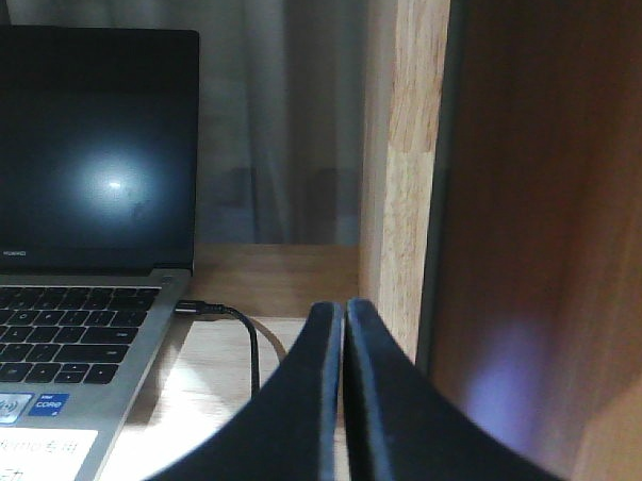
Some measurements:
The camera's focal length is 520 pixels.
Looking at the gripper, is the paper at (34, 454) off to its left or its right?
Answer: left
Tell me whether the paper at (34, 454) is above or below the gripper axis in the wrist view, and how far. [inches]
Answer: down by 6 inches
How far forward of the tool tip is the paper at (34, 454), along the tool axis (inches)?
Answer: ~5 inches
